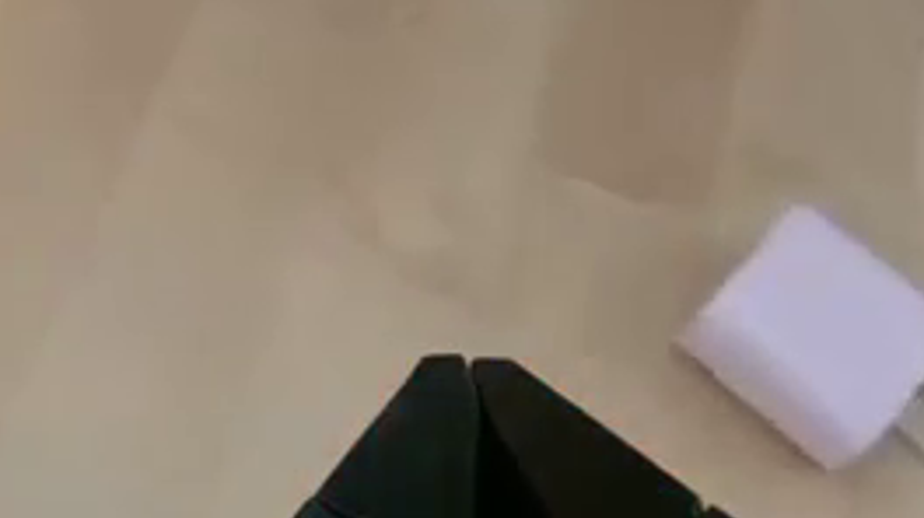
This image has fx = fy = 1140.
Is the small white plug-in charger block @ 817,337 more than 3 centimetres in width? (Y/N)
Y.
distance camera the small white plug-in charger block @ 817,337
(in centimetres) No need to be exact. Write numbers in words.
Twenty-four centimetres.
